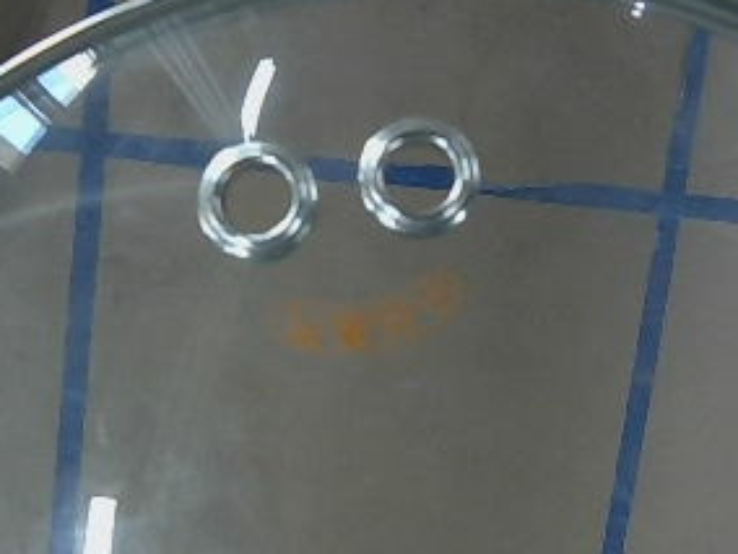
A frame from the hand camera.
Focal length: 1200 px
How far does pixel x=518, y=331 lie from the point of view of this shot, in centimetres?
46.5 centimetres

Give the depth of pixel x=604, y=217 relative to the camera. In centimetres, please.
45.1 centimetres

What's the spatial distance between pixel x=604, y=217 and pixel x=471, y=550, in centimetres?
13.8 centimetres

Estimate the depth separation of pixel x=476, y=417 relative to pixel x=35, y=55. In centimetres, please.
27.7 centimetres

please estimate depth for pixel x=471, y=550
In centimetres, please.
46.4 centimetres

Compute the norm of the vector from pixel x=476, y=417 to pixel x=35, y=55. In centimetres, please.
30.5 centimetres

